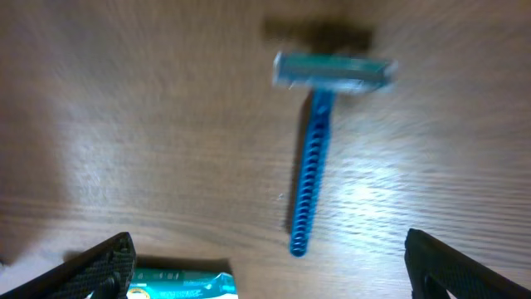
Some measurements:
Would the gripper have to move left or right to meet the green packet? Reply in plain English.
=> Pretty sure it's left.
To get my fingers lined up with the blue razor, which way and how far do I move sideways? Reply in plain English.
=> About 2.6 cm to the right, I think.
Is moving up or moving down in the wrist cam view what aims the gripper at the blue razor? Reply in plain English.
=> Move up in the image.
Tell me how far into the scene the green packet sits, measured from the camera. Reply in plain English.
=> 18.6 cm, roughly.
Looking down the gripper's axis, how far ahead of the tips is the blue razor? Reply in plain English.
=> Roughly 3.0 cm.
